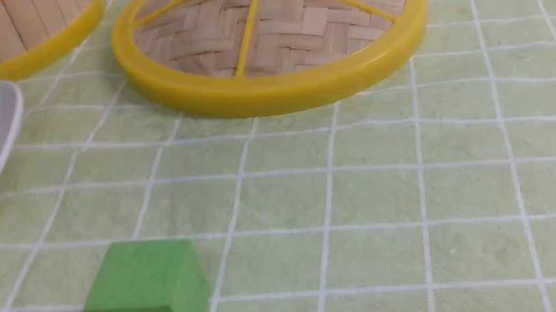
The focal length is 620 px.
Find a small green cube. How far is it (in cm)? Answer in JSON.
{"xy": [147, 303], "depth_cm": 23.6}
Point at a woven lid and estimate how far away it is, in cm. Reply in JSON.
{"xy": [325, 10], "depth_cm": 41.0}
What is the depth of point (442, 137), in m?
0.35
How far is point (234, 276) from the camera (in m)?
0.29
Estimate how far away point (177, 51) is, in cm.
40.0
